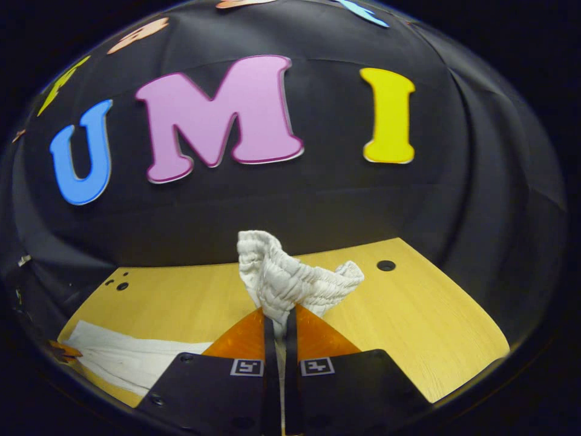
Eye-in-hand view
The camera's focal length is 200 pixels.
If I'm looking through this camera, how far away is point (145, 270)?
21.7 in
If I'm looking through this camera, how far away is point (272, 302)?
4.9 in
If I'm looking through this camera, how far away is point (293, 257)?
23.8 in
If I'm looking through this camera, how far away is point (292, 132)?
15.7 in
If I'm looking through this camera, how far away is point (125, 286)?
17.7 in
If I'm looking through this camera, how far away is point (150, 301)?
15.7 in
